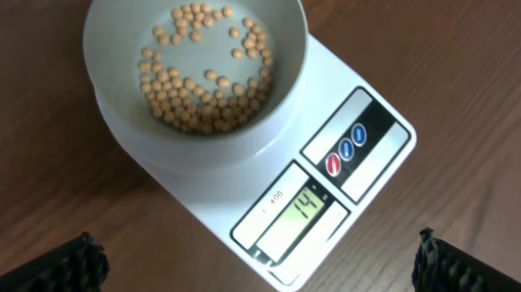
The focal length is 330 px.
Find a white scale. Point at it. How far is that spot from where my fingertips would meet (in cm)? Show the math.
Where the fingertips would meet: at (257, 257), depth: about 9.5 cm
White scale: at (280, 204), depth: about 22.6 cm
Forward = object depth - fingertip depth = 22.6 - 9.5 = 13.1 cm
Right of the fingertips: about 1.4 cm
Down from the fingertips: about 1.1 cm
Straight-line distance = sqrt(forward^2 + right^2 + down^2) = sqrt(13.1^2 + 1.4^2 + 1.1^2) = 13.2 cm
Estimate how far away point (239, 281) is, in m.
0.235
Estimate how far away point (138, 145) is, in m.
0.190
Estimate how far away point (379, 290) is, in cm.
23.8
